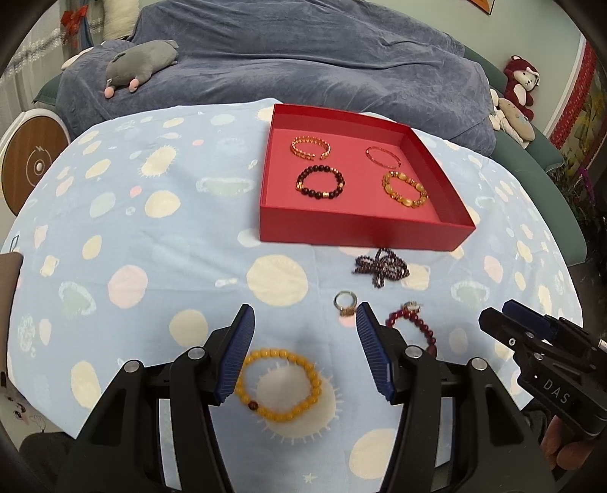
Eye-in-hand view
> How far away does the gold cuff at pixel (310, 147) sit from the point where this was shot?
33.4cm or so.
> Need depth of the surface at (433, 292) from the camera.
Approximately 21.9cm.
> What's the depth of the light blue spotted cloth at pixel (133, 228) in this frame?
Looks like 21.0cm.
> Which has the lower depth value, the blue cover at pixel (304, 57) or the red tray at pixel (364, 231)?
The red tray is closest.
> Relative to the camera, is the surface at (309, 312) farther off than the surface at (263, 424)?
yes
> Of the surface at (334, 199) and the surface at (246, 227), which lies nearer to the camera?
It's the surface at (246, 227).
